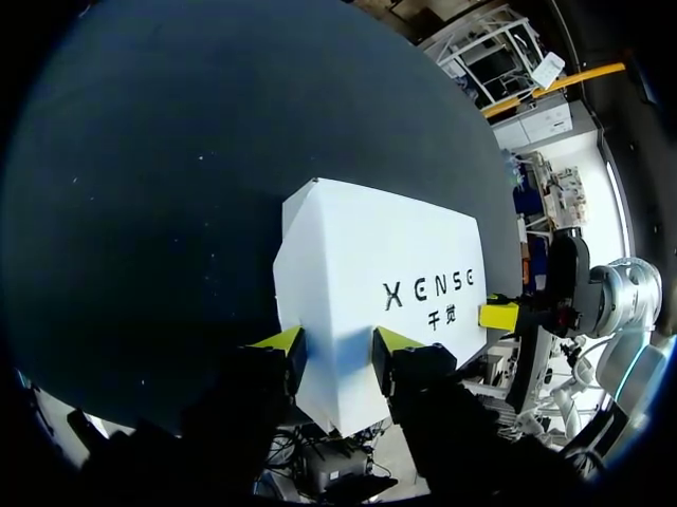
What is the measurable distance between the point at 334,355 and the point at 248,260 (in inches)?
2.87

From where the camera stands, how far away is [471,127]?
0.402 metres

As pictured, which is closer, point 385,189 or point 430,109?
point 385,189

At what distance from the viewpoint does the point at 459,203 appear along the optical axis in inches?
10.74

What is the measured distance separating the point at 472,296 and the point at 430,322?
0.078m

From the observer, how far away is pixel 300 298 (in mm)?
104

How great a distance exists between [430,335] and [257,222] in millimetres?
130

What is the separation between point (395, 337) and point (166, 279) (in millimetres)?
120

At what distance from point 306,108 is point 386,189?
3.98 inches

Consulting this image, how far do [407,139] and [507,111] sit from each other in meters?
4.018

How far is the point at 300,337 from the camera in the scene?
0.304 feet

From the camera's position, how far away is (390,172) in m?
0.201

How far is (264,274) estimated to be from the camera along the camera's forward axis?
127mm

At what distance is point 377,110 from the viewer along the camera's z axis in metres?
0.209

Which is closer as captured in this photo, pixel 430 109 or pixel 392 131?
pixel 392 131

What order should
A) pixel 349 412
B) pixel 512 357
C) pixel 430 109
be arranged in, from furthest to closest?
1. pixel 512 357
2. pixel 430 109
3. pixel 349 412

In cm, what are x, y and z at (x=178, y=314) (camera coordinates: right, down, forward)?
(-8.9, 3.7, 9.6)

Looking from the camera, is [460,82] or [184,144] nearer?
[184,144]

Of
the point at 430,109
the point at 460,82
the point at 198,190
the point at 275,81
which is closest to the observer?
the point at 198,190

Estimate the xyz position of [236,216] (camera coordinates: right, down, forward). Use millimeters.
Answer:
(-62, -19, 122)

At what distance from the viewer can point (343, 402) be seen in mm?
88

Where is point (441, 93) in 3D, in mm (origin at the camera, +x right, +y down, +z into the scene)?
(210, -321, 346)

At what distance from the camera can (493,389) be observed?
92.0 centimetres
